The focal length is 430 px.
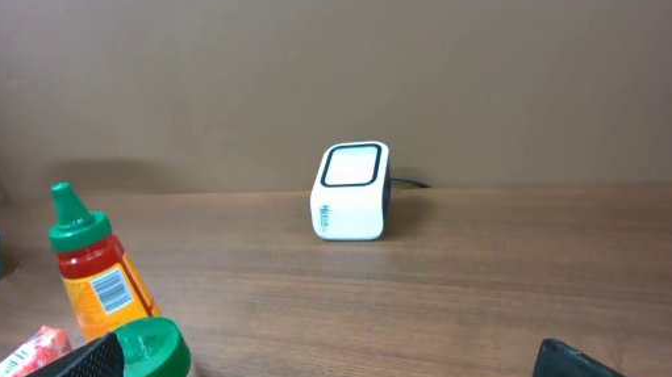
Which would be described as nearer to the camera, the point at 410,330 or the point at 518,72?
the point at 410,330

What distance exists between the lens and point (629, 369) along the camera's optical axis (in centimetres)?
29.4

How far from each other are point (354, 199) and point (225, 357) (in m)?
0.226

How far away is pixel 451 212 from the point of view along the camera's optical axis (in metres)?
0.553

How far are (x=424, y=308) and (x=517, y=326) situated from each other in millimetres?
80

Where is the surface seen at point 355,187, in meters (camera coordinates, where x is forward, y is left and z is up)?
(0.512, -0.023, 0.001)

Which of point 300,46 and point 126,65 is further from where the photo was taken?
point 126,65

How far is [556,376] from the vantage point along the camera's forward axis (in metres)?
0.085

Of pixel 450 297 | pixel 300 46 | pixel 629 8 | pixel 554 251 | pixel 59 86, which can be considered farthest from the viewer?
pixel 59 86

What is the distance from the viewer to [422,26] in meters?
0.547

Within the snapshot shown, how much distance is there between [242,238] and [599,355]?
421 millimetres

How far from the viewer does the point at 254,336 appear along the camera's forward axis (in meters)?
0.386

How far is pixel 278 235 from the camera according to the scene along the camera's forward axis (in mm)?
565

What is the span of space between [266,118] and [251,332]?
370 mm

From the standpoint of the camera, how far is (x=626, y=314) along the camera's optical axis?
0.343 m

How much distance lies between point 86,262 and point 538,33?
0.525m

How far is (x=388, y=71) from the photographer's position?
583 millimetres

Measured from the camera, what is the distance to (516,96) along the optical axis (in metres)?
0.550

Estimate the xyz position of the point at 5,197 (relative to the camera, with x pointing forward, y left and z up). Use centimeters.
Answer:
(93.8, 74.3, -2.1)

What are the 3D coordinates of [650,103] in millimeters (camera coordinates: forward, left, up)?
(511, -373, 101)

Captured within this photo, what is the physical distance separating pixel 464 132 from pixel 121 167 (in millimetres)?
625

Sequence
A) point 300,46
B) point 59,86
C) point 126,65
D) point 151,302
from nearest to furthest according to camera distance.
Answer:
point 151,302
point 300,46
point 126,65
point 59,86

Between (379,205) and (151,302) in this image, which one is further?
(379,205)
